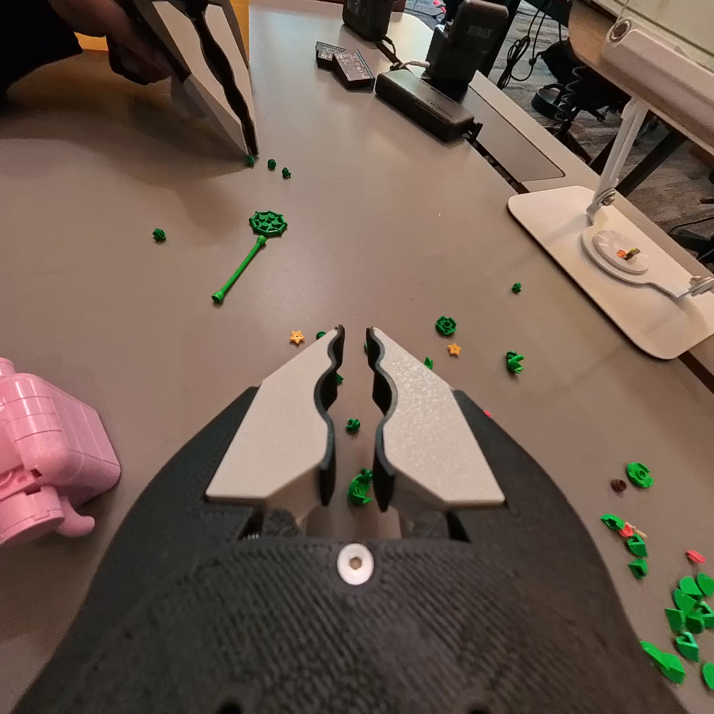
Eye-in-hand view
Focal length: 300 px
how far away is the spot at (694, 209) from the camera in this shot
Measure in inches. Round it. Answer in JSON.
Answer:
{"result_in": 84}
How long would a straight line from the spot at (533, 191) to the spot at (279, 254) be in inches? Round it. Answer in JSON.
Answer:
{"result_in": 13}
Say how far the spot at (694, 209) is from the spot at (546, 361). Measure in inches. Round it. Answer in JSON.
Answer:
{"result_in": 124}
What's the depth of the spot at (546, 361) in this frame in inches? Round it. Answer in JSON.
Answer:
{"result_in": 9}
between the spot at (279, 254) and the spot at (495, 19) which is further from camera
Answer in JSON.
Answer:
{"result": "spot at (495, 19)"}
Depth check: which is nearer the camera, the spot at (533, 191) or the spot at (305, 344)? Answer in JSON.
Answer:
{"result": "spot at (305, 344)"}
